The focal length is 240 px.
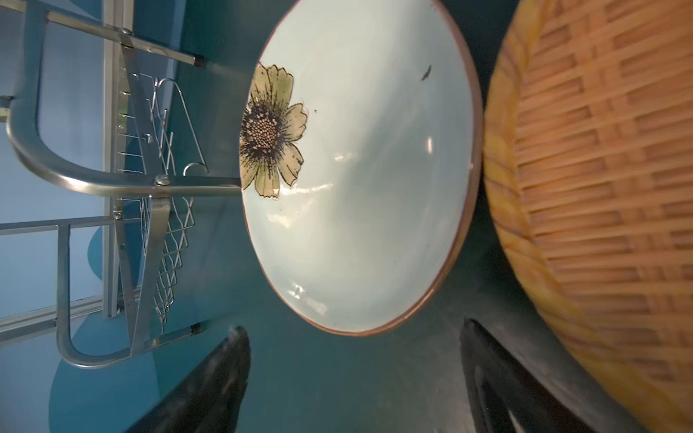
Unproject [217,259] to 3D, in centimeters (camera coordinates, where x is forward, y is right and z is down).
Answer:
(33.0, -17.6, 7.1)

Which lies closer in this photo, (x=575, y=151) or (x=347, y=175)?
(x=575, y=151)

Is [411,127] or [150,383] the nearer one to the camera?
[411,127]

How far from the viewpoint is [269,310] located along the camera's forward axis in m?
0.242

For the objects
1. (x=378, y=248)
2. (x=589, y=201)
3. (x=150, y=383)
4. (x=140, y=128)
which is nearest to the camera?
(x=589, y=201)

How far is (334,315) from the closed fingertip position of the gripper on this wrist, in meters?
0.053

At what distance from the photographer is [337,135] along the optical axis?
0.530ft

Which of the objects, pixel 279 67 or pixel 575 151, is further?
pixel 279 67

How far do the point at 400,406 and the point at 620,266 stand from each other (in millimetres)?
125

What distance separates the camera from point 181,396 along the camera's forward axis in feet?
0.213

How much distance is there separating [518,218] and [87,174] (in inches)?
9.48

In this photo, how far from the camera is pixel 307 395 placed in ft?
0.668

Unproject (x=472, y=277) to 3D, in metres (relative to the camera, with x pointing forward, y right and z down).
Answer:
(0.113, 0.058, 0.032)

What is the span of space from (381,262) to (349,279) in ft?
0.092

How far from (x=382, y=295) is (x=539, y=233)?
2.98 inches

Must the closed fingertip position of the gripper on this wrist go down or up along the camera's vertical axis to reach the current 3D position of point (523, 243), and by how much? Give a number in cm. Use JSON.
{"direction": "up", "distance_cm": 3.8}

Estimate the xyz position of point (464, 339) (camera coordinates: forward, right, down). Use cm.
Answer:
(9.4, 4.6, 4.9)

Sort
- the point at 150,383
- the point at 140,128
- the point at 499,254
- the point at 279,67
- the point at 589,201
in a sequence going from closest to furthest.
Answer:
the point at 589,201, the point at 499,254, the point at 279,67, the point at 140,128, the point at 150,383

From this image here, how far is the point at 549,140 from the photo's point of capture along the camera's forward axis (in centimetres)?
8.3

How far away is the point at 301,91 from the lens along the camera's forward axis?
18.0 cm

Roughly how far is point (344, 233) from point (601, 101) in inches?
4.99

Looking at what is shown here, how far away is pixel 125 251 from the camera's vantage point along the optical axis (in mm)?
415

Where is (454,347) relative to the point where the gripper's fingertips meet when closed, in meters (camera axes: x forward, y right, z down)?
(0.024, 0.052, 0.015)

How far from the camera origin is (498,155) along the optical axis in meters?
0.088

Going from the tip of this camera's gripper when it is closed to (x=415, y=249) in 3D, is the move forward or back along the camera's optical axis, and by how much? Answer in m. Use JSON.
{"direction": "forward", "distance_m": 0.025}

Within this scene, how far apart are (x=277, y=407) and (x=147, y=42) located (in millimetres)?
404

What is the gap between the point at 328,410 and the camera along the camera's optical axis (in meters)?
0.185
